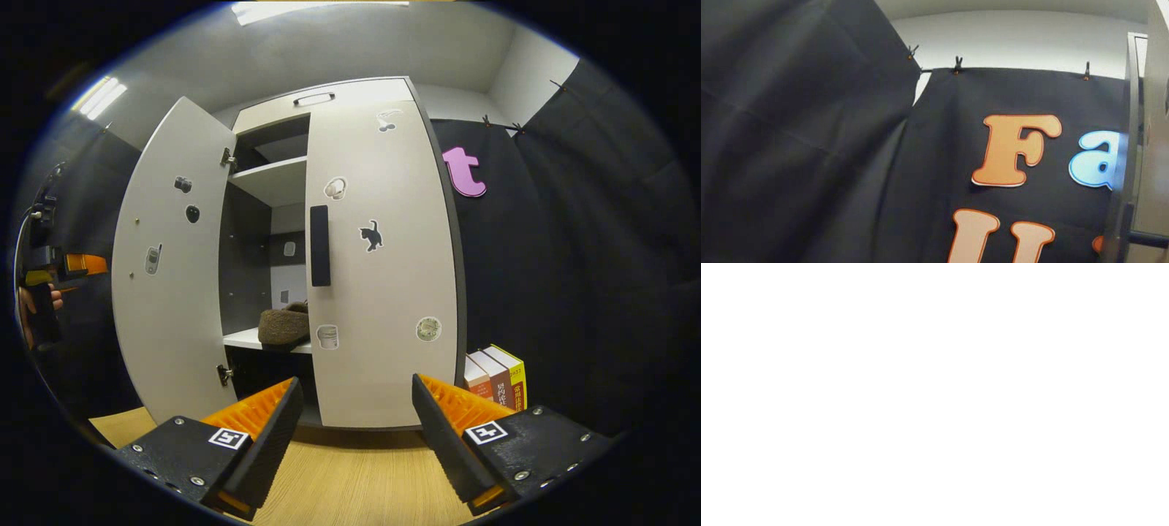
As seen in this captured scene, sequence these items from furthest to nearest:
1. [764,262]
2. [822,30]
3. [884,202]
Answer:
[884,202] > [822,30] > [764,262]

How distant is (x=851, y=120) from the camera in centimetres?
80.8

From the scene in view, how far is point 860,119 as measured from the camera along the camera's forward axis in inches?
33.02

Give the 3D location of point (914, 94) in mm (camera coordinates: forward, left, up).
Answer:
(1157, 87, 175)

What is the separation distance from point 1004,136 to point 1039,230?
38.4cm

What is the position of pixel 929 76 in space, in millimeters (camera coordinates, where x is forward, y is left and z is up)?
(1290, 33, 289)

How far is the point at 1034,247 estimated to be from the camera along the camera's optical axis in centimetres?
67.1

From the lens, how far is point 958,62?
4.191 ft

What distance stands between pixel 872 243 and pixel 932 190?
280 millimetres

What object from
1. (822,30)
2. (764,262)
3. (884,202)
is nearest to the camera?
(764,262)

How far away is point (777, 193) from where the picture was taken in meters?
0.560

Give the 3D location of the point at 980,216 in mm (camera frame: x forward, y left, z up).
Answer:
(793, -133, -284)

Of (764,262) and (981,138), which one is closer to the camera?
(764,262)

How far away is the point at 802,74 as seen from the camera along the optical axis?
0.634m

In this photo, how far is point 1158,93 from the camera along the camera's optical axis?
0.237m

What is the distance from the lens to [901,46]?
1.070 m

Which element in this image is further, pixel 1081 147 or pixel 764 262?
pixel 1081 147

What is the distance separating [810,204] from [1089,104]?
946mm

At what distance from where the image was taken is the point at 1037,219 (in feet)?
2.363

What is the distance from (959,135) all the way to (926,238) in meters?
0.430

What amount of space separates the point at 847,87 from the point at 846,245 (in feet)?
1.678

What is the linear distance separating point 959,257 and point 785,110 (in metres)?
0.664

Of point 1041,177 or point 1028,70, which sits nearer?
point 1041,177
